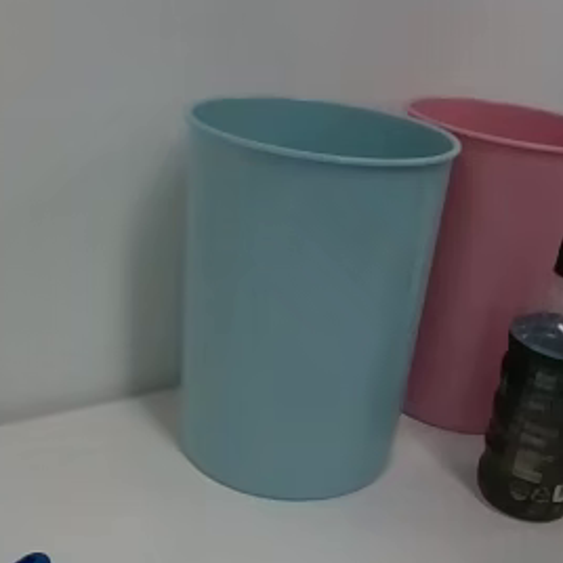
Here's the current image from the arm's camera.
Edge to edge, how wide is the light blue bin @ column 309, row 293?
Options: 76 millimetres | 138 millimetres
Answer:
138 millimetres
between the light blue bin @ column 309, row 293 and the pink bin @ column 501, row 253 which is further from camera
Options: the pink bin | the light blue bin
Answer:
the pink bin
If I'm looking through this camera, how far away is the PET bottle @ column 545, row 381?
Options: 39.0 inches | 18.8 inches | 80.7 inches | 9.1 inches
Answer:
18.8 inches
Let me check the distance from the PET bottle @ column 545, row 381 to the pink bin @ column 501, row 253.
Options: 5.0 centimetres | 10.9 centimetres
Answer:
10.9 centimetres
